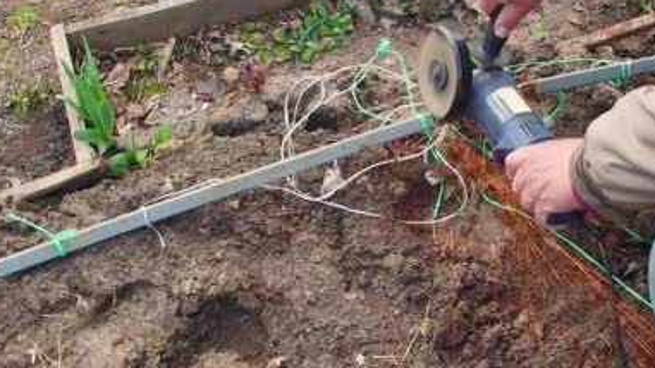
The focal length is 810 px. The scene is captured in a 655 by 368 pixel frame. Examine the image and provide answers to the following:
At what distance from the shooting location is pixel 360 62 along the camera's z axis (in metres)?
2.73

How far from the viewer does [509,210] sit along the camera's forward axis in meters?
2.22

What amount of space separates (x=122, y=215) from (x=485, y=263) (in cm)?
98

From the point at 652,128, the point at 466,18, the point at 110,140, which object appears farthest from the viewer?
the point at 466,18

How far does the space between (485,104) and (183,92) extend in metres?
1.09

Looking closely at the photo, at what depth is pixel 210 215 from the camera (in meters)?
2.25

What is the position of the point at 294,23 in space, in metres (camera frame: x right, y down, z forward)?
(-0.11, -0.56, 2.81)

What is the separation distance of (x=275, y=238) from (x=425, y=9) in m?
1.11

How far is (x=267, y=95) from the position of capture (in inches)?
102

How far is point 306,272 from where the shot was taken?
7.08 ft

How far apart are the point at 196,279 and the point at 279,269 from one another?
0.22m

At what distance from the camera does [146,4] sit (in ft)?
9.55

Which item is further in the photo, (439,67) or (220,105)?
(220,105)

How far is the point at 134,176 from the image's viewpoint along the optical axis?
2336mm

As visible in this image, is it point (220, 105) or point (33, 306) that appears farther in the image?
point (220, 105)

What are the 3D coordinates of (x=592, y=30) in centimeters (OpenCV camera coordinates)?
(93, -54, 279)

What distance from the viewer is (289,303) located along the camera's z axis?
210 centimetres

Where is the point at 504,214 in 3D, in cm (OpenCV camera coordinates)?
(49, 8, 223)

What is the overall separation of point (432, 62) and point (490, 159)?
1.13 ft

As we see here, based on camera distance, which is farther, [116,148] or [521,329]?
[116,148]

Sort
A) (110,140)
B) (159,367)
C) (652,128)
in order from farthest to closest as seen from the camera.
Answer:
1. (110,140)
2. (159,367)
3. (652,128)

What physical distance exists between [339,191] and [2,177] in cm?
106

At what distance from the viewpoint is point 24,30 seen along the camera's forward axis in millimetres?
2835
